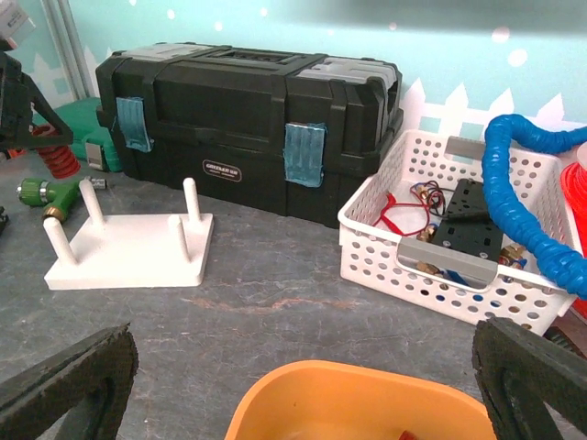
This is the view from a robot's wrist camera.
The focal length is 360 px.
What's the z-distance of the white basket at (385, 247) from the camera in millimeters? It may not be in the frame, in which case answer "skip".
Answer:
327
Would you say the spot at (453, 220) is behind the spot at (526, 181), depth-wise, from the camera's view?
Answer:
No.
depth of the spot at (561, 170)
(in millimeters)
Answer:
405
